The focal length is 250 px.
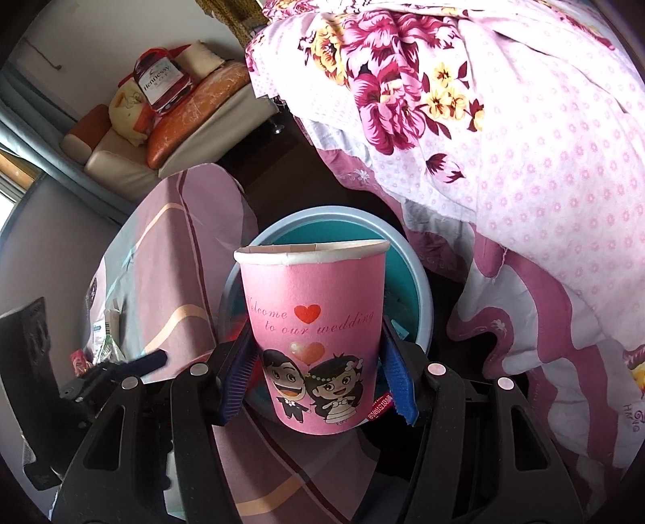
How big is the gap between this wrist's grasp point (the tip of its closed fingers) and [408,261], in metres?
0.12

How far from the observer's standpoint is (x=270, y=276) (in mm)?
82

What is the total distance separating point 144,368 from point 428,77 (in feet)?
1.16

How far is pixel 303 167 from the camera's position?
1.02m

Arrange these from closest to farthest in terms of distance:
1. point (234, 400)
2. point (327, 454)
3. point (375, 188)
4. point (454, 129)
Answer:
point (234, 400), point (454, 129), point (327, 454), point (375, 188)

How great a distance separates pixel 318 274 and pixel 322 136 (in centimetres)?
46.5

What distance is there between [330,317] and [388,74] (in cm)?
22.6

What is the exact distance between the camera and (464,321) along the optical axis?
0.30 metres

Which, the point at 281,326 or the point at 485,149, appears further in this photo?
the point at 485,149

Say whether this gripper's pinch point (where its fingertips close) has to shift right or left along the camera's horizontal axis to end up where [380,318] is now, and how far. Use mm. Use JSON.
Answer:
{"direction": "right", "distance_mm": 25}

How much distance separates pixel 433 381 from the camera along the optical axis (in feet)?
0.22

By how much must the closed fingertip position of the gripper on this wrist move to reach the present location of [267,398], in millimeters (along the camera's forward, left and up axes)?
(101, 55, -110)

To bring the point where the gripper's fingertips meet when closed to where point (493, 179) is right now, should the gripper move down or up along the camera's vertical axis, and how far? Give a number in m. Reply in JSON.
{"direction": "up", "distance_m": 0.092}

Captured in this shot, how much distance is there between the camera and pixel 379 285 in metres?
0.09

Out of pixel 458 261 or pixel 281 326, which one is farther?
pixel 458 261

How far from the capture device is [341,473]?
21.1cm

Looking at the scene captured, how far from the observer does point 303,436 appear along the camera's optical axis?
22.9 cm

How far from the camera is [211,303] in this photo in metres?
0.29

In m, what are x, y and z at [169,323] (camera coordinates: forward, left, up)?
(0.240, 0.170, -0.072)

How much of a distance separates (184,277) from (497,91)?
358 mm

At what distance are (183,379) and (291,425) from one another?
0.06 m

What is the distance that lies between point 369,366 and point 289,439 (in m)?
0.20

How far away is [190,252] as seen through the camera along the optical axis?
313 millimetres

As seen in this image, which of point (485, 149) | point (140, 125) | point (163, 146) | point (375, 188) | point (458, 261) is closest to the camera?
point (485, 149)

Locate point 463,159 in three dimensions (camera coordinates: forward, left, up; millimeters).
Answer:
(165, -118, 82)

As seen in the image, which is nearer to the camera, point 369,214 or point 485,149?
point 485,149

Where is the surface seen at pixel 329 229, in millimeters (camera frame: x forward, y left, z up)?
(294, -13, 36)
